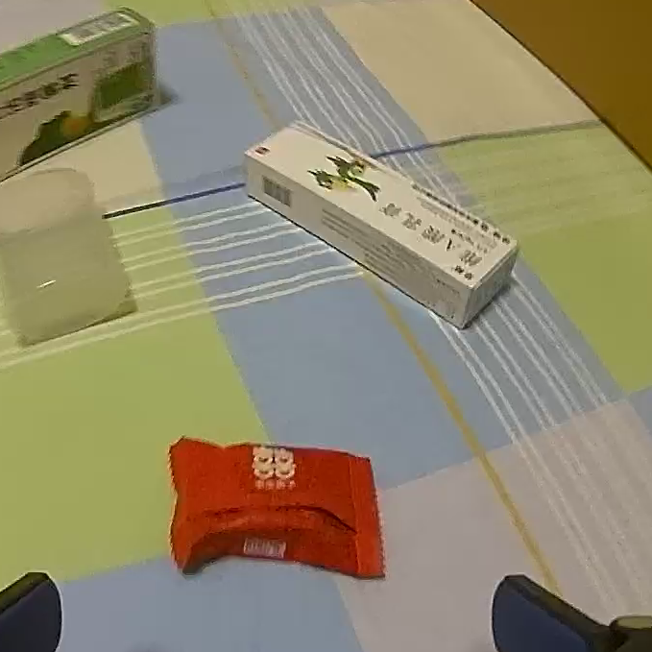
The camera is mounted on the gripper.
Real-world size, the red snack packet vs the green box located at column 50, row 97: the larger one is the green box.
Measured against the green box located at column 50, row 97, the red snack packet falls to the right in the image.
direction to move the red snack packet to reach the long white box located at column 378, row 222, left or right: right
For the long white box located at column 378, row 222 versus the green box located at column 50, row 97 in the camera frame, the vertical direction is down.
Considering only the image's vertical axis, the way the red snack packet lies from the long white box located at column 378, row 222 is down.
